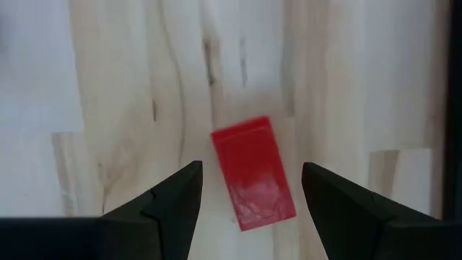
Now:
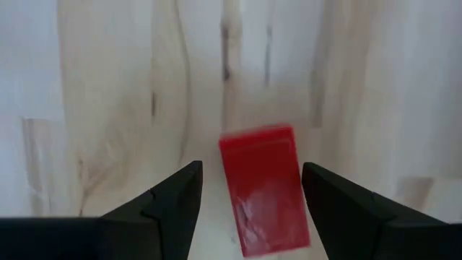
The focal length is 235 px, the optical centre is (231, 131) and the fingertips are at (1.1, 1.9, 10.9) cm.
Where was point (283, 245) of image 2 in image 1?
[272, 216]
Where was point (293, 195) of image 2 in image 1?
[275, 172]
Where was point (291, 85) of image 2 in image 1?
[267, 85]
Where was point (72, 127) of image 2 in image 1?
[91, 136]
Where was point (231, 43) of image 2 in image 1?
[212, 54]
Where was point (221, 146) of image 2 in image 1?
[213, 137]
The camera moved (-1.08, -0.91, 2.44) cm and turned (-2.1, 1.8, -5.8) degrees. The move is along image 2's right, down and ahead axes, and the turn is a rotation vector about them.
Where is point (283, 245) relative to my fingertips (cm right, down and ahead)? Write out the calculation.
Match in image 1: (272, 216)
Lens distortion: small
Without the rotation = (272, 216) rotated by (2.1, -1.8, 5.8) degrees = (256, 209)
Disparity in y = 209 - 245 = -36 px
Pixels from centre = 209 - 131 = 78 px
Depth = (focal length · move down - pixels from centre · move ahead) / disparity = (235 · (-0.91) - 78 · 2.44) / (-36) = (-213.85 - 190.32) / (-36) = -404.17 / (-36) = 11.2 cm
Right of the camera = (x - centre x) · depth / focal length = (283 - 231) · 11.2 / 235 = 2.5 cm
Down from the camera = (y - centre y) · depth / focal length = (245 - 131) · 11.2 / 235 = 5.4 cm
Offset = (right, down, depth) - fingertips = (2.5, 5.4, 11.2) - (1.1, 1.9, 10.9) = (1.4, 3.5, 0.3) cm
Between the fingers? no
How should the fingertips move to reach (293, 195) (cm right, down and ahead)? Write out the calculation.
Match in image 1: (275, 172)
Lens distortion: small
Without the rotation = (275, 172) rotated by (2.1, -1.8, 5.8) degrees = (263, 167)
Disparity in x = 263 - 293 = -30 px
Pixels from centre = 263 - 231 = 32 px
Depth = (focal length · move right - pixels from centre · move ahead) / disparity = (235 · (-1.08) - 32 · 2.44) / (-30) = (-253.8 - 78.08) / (-30) = -331.88 / (-30) = 11.1 cm
Right of the camera = (x - centre x) · depth / focal length = (293 - 231) · 11.1 / 235 = 2.9 cm
Down from the camera = (y - centre y) · depth / focal length = (195 - 131) · 11.1 / 235 = 3.0 cm
Offset = (right, down, depth) - fingertips = (2.9, 3.0, 11.1) - (1.1, 1.9, 10.9) = (1.8, 1.1, 0.2) cm
Between the fingers? maybe
